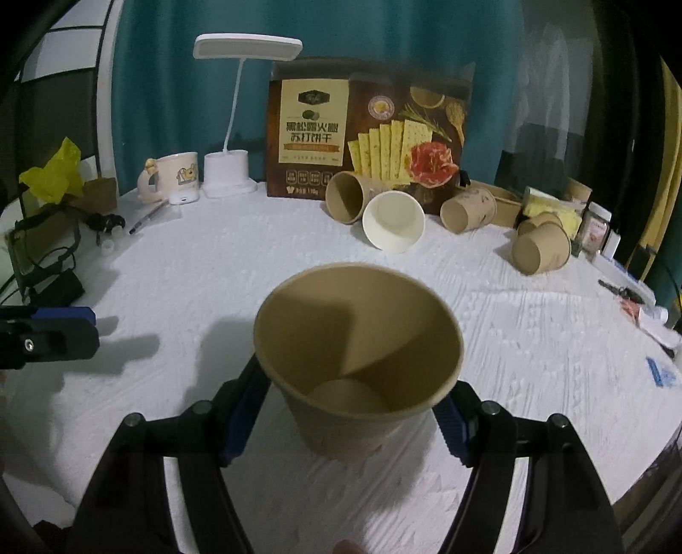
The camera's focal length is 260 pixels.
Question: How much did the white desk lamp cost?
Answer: Can't tell from the photo.

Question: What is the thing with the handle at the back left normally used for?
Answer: It's a mug, normally used for drinking hot drinks like tea or coffee.

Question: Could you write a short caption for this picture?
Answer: A gripper holds a paper cup over a white-covered table with more cups scattered at the back.

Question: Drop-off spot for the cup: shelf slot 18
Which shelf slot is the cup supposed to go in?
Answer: The cup should go in shelf slot 18.

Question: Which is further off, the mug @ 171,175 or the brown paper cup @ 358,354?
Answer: mug

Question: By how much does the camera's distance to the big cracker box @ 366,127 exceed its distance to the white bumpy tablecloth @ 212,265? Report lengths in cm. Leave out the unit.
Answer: 10.5

